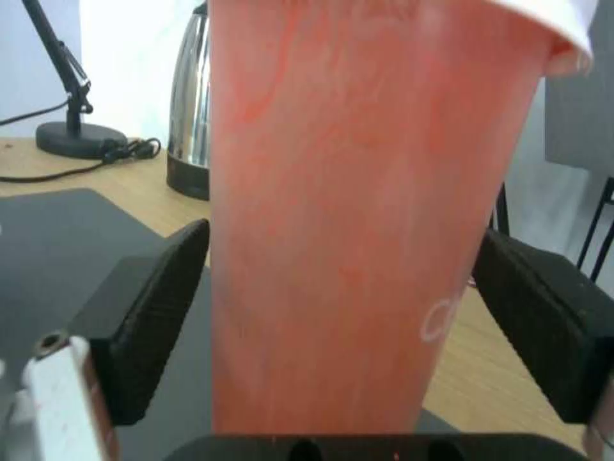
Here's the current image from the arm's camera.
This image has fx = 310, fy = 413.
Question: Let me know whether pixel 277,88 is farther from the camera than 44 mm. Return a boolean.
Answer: true

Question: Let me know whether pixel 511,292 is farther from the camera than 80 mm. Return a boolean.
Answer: true

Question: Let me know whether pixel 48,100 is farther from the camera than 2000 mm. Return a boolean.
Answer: false

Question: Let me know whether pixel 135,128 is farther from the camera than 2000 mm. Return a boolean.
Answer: false

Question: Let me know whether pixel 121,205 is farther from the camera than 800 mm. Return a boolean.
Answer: false

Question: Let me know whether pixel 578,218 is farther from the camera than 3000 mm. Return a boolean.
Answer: false

